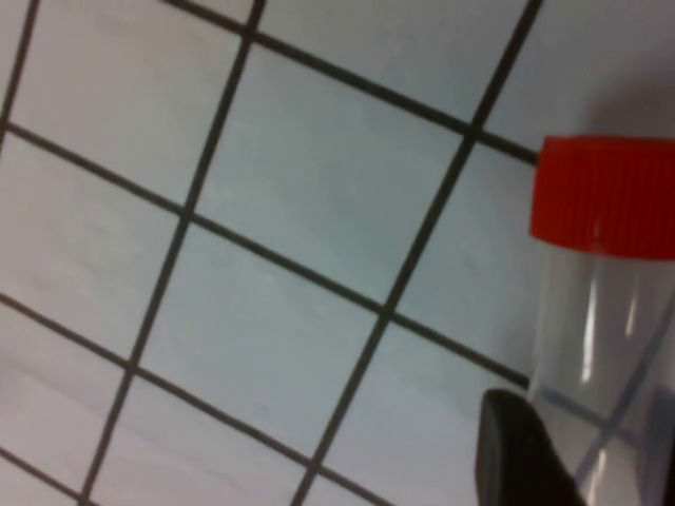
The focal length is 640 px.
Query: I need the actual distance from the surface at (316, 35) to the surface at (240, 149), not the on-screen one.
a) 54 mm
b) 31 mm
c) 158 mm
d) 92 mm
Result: b
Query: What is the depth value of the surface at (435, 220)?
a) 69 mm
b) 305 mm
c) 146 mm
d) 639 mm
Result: c
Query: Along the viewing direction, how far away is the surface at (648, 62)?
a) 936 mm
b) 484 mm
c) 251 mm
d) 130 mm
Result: d
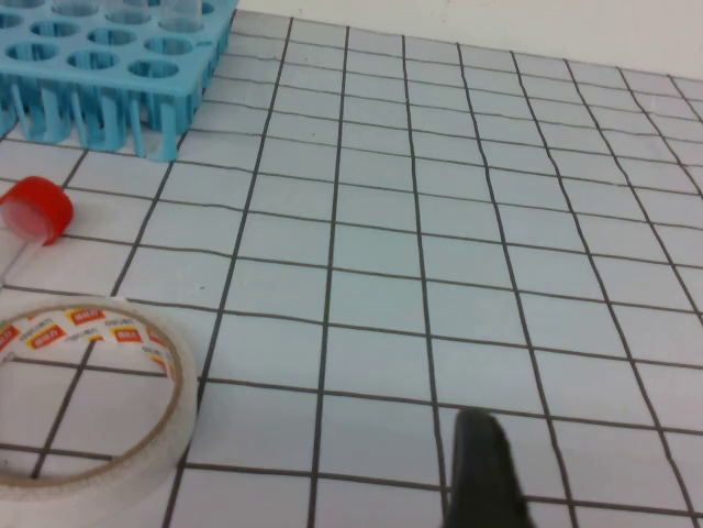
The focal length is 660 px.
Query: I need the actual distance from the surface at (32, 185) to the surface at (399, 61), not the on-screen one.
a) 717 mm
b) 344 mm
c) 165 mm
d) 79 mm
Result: b
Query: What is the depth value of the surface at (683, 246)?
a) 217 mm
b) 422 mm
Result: b
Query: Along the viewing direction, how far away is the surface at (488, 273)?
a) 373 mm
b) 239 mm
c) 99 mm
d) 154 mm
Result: a
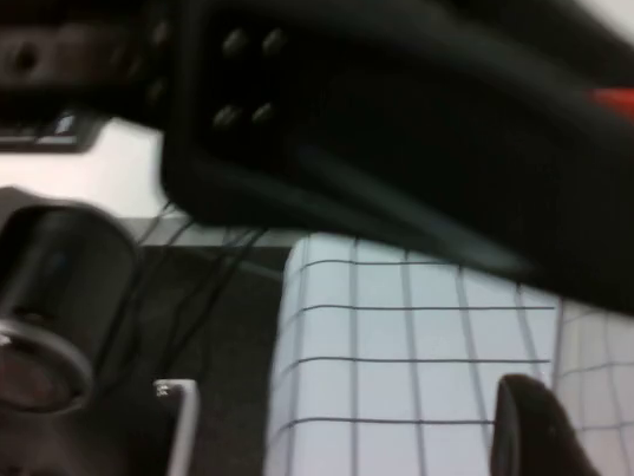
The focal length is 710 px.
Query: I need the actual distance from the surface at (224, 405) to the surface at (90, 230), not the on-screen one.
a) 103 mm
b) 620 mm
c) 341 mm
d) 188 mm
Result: d
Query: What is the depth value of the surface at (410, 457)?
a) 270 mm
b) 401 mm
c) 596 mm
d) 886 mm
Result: b
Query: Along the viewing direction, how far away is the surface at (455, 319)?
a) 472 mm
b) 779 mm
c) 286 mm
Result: a
